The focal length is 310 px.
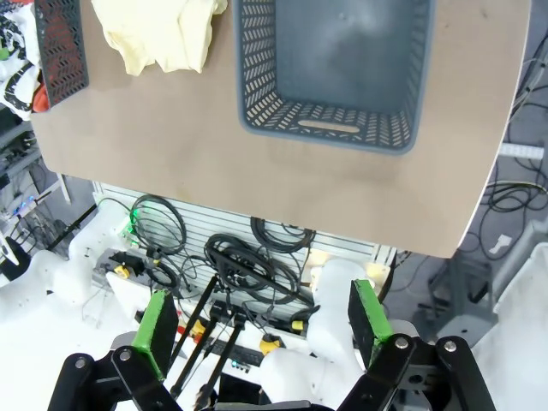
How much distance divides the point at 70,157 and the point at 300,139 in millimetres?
740

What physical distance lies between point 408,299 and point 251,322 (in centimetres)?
124.0

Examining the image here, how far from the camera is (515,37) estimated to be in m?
0.291

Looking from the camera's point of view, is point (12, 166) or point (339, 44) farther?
point (12, 166)

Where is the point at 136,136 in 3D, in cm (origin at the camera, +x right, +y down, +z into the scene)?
(-30.6, -17.1, 63.6)

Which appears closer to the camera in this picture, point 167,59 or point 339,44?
point 339,44

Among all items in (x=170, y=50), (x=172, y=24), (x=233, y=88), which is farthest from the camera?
(x=233, y=88)

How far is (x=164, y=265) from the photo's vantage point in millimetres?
1138

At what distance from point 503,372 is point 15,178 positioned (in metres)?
4.204

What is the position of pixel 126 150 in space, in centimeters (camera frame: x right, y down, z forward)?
(-34.9, -14.9, 67.1)

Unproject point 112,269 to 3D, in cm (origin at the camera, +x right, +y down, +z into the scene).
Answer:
(-71.4, 24.8, 123.8)

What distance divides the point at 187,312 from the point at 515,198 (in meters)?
1.653

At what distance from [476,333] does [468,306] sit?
18.4 centimetres

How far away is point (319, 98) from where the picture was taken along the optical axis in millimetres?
462

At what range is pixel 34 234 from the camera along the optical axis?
132.05 inches

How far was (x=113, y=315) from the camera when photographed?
197.7cm

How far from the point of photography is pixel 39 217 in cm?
302.4

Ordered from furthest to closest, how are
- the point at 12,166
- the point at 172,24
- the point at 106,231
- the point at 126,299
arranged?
the point at 12,166, the point at 126,299, the point at 106,231, the point at 172,24

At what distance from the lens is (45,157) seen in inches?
32.31

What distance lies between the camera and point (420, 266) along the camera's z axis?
168.9cm

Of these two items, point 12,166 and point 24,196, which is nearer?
point 12,166

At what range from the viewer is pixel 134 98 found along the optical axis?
0.577 m

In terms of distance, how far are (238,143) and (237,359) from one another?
41.39 inches
